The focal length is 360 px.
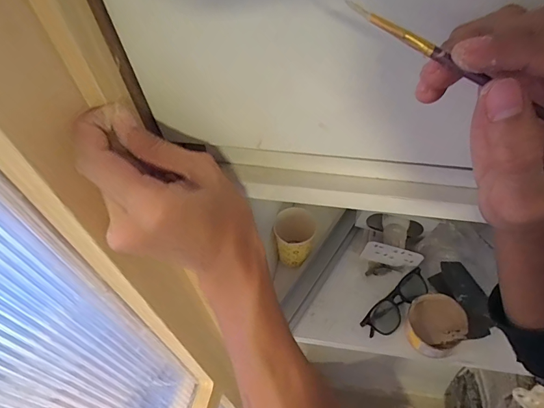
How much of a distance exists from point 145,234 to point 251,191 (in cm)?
11.4

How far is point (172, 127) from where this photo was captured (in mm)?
272

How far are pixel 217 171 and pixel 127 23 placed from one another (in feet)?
0.318

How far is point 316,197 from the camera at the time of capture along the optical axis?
296mm

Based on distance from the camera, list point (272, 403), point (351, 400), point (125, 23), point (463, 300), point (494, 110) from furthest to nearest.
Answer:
1. point (351, 400)
2. point (463, 300)
3. point (272, 403)
4. point (125, 23)
5. point (494, 110)

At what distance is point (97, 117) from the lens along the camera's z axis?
0.714 feet

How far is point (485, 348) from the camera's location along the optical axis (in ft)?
1.544

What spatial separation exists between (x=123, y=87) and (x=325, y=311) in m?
0.450

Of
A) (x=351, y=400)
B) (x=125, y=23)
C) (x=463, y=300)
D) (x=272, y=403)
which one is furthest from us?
(x=351, y=400)

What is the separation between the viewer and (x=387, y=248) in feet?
1.859

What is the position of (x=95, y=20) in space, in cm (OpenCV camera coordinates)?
(-9.2, -9.8, 21.0)

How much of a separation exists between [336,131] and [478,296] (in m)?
0.440

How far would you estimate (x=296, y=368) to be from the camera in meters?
0.260

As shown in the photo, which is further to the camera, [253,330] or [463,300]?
[463,300]

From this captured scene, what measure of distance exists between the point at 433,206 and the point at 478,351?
334mm

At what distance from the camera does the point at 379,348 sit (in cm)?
53.1

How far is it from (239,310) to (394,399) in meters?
1.879

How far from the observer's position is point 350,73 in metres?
0.198

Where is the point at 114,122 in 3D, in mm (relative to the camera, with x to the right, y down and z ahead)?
(-87, -46, 221)

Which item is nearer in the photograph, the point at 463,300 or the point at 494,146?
the point at 494,146

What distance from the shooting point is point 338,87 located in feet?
0.693

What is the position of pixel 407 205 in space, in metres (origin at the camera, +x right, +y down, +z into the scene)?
(0.109, 0.002, 0.278)

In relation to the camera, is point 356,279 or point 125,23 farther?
point 356,279
